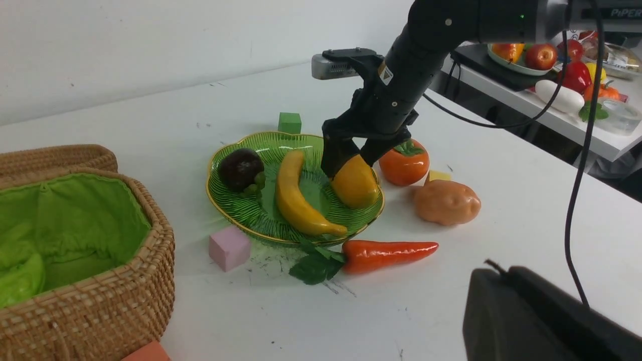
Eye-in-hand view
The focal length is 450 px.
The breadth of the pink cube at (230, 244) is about 5 centimeters.
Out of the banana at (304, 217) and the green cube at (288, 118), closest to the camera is the banana.
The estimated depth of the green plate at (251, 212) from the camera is 60 centimeters.
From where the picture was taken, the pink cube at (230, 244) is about 51 centimeters away.
